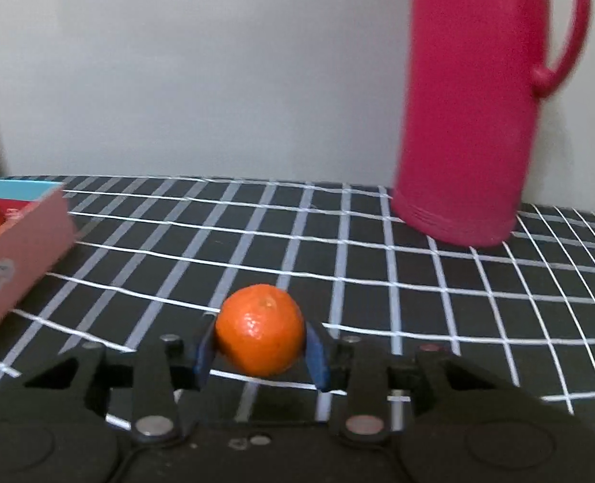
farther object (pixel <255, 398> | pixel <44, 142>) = Pixel <44, 142>
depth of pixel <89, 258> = 10.1 inches
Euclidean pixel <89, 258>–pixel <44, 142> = 12.9 inches
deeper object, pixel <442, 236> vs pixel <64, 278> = Pixel <442, 236>
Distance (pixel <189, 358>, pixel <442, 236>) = 10.0 inches
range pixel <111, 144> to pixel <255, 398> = 15.9 inches
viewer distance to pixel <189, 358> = 3.7 inches
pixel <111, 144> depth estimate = 16.7 inches
